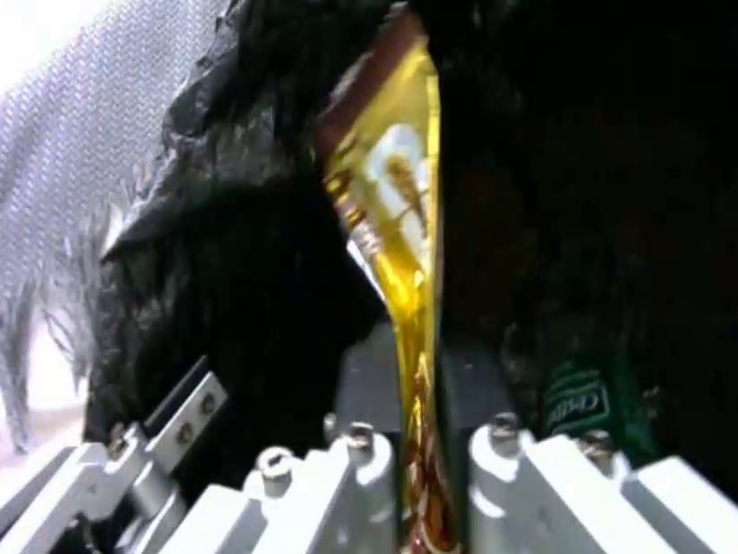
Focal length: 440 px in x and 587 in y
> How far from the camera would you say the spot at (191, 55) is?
It's roughly 45.2 cm from the lens.
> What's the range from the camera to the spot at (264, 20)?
It's 14.1 cm away.
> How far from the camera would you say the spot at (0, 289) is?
It's 39.4 cm away.
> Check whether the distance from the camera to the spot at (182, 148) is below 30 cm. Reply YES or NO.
YES
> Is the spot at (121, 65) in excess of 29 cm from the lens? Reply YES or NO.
YES
